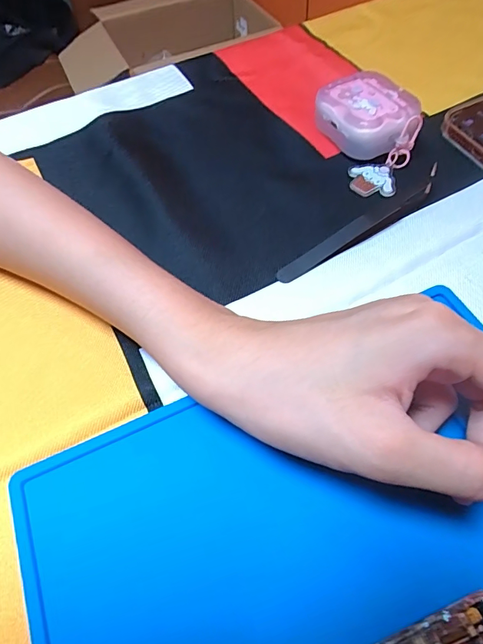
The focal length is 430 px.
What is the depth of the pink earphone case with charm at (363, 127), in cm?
28.1
